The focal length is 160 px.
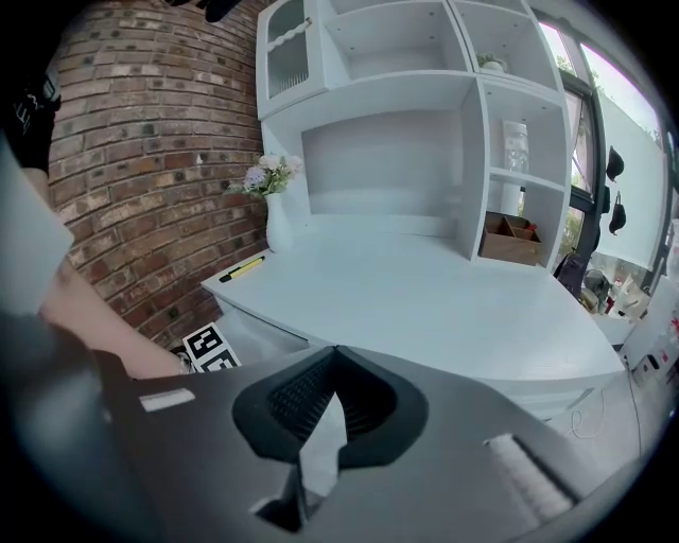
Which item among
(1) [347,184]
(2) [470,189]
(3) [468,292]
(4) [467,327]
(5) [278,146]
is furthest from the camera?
(1) [347,184]

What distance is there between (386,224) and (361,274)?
0.39 meters

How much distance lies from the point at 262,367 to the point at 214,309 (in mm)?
655

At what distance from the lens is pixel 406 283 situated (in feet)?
1.05

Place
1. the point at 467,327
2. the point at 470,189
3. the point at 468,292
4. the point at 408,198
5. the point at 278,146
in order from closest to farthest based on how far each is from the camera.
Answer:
the point at 467,327 → the point at 468,292 → the point at 470,189 → the point at 278,146 → the point at 408,198

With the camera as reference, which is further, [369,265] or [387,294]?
[369,265]

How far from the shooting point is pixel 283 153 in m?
0.57

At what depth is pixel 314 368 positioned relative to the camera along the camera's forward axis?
0.08 m

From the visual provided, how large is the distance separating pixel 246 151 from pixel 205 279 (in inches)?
22.01

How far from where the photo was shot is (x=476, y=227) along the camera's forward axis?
1.131 ft

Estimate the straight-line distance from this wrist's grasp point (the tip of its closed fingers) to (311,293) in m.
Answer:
0.21

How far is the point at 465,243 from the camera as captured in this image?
0.44 metres

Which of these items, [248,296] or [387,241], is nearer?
[248,296]

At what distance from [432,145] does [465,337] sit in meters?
0.74

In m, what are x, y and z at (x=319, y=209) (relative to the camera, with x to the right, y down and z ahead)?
(-0.102, -0.336, 0.869)

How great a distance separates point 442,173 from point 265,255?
797 mm

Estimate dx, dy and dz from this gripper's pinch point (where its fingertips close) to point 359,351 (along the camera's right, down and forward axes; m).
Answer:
(0.021, 0.000, -0.011)

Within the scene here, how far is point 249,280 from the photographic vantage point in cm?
38.2

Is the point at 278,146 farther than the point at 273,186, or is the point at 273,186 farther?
the point at 278,146

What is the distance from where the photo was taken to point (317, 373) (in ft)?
0.27

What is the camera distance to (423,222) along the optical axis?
0.59 meters

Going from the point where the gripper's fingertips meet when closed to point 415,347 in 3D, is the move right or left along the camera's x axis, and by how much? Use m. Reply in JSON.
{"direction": "right", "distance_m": 0.108}

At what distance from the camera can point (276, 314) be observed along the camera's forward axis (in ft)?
0.86

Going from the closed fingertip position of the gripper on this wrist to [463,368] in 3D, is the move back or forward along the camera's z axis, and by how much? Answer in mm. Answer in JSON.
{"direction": "forward", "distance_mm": 37}

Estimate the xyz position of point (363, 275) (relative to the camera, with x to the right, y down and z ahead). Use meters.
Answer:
(0.059, 0.015, 0.366)

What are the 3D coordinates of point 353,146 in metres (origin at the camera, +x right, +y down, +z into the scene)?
(0.075, -0.577, 0.647)

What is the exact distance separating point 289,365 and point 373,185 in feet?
2.60
